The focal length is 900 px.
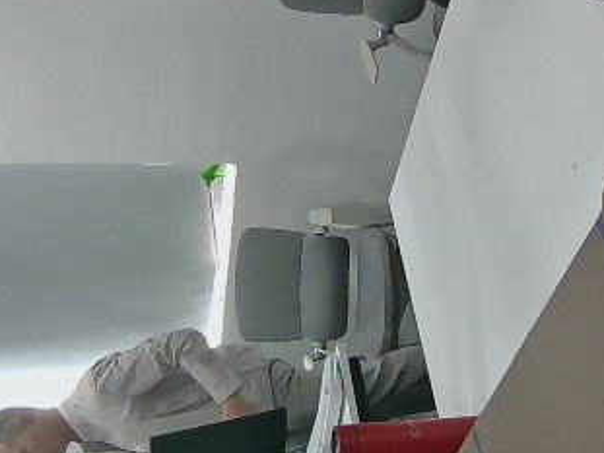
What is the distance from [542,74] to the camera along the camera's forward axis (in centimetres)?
110.3

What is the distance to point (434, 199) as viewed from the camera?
1.522 metres

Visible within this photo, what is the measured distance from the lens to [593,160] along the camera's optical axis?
0.980 metres

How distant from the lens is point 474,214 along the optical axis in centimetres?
133.9

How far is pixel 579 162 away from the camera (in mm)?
1011

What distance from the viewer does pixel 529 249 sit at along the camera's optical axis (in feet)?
3.782

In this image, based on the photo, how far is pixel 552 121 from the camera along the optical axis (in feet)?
3.529

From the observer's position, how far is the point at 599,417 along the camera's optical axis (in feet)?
2.537

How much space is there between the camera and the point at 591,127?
0.983 m

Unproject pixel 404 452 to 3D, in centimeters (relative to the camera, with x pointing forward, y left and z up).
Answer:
(126.0, -14.5, -31.6)
